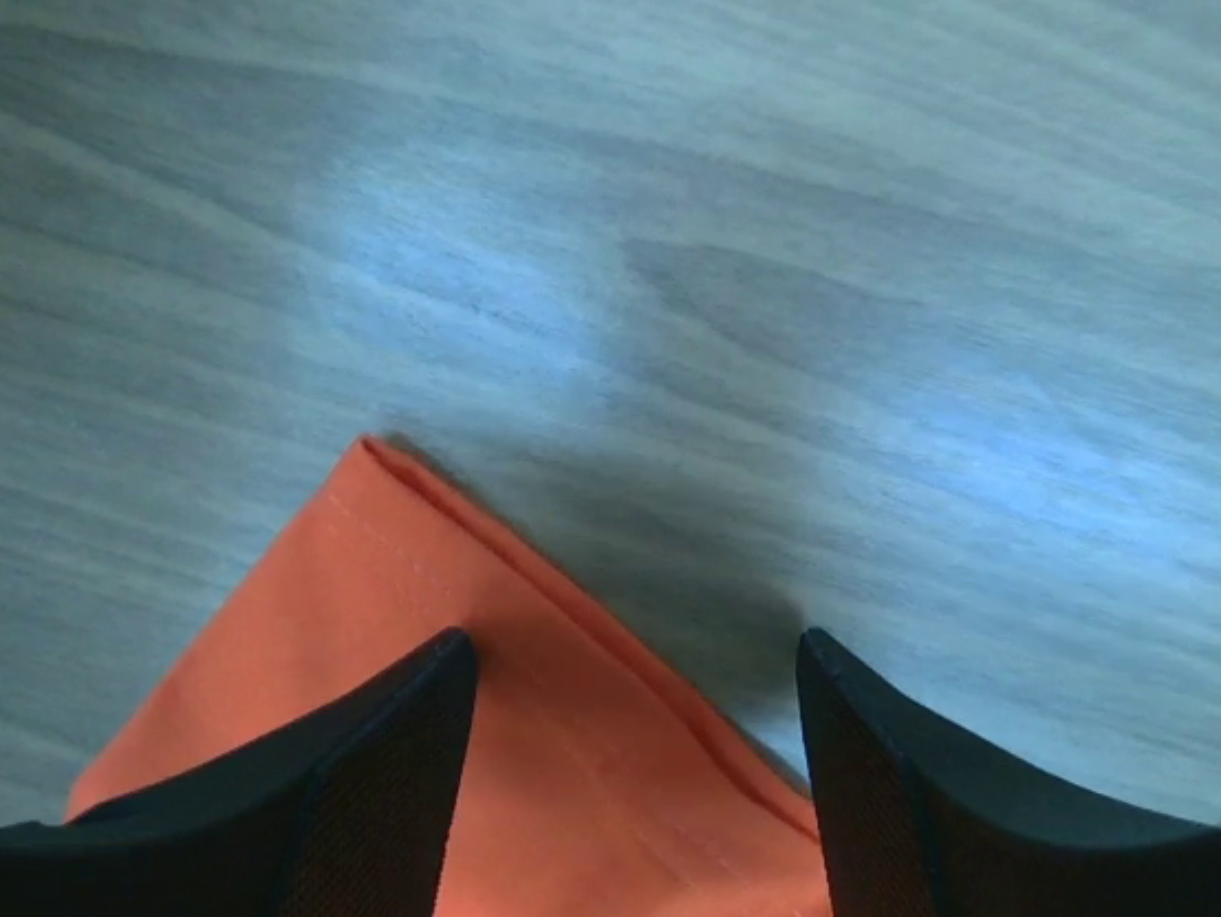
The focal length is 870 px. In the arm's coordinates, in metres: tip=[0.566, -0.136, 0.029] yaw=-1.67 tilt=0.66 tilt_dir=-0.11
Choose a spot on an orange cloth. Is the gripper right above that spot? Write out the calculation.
Orange cloth: at (596, 882)
Going straight down, the gripper lands at: (630, 641)
Gap right in the image ≈ -0.007 m
Gap up in the image ≈ -0.049 m
Image right, in the arm's axes = (cos(yaw), sin(yaw)) = (cos(-1.67), sin(-1.67)) = (-0.099, -0.995)
Image up, in the arm's axes = (-sin(yaw), cos(yaw)) = (0.995, -0.099)
Move = gap right · image right + gap up · image up = -0.007 · (-0.099, -0.995) + (-0.049) · (0.995, -0.099) = (-0.048, 0.012) m
Target = tip + move = (0.566, -0.136) + (-0.048, 0.012) = (0.518, -0.124) m
Length of the move = √((-0.048)² + 0.012²) = 0.049 m
Lined up (within 0.02 m)? 0.049 ≥ 0.02, so no
